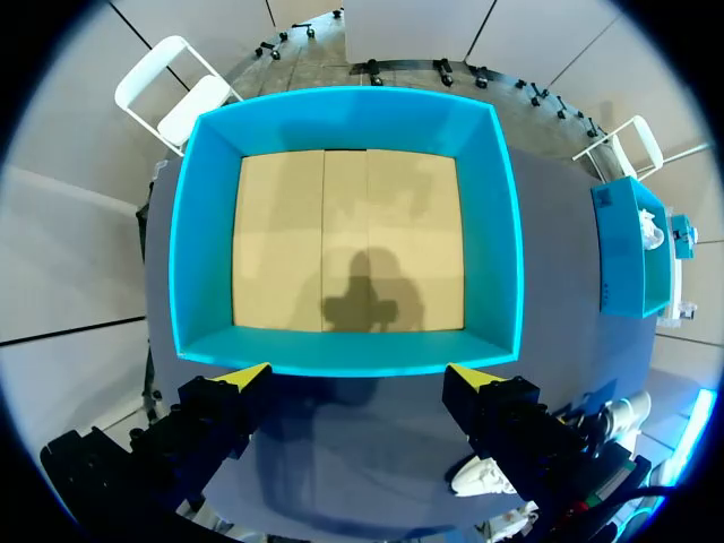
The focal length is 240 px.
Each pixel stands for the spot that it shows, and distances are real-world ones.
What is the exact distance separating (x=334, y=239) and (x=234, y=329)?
19.9cm

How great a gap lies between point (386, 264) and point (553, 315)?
1.141ft

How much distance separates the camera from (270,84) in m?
1.101

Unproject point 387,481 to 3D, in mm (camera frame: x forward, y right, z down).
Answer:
(340, 53, 401)

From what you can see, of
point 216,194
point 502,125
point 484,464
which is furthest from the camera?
point 502,125

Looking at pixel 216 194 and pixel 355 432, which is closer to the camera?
pixel 216 194

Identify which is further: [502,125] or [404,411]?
[502,125]

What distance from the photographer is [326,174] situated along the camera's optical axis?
33.7 cm

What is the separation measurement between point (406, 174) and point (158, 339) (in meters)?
0.550

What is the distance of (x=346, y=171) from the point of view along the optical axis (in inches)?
13.29

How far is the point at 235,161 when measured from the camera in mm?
316

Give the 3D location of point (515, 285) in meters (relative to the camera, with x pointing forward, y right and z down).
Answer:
(0.208, 0.159, 0.009)

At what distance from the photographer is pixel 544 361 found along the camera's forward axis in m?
0.345

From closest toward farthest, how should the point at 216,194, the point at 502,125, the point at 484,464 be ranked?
the point at 216,194
the point at 484,464
the point at 502,125

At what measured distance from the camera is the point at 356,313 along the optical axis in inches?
13.27

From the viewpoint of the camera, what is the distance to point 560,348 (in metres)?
0.345

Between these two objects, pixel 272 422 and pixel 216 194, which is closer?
pixel 216 194

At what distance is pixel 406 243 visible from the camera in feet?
1.110

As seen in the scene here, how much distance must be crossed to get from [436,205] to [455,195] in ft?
0.130

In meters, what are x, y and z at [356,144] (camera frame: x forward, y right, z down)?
(0.321, -0.005, -0.200)

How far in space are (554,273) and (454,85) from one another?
4.967 feet

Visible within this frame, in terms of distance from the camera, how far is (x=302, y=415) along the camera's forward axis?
0.340 metres

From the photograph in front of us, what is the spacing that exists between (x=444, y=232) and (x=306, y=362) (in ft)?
0.860
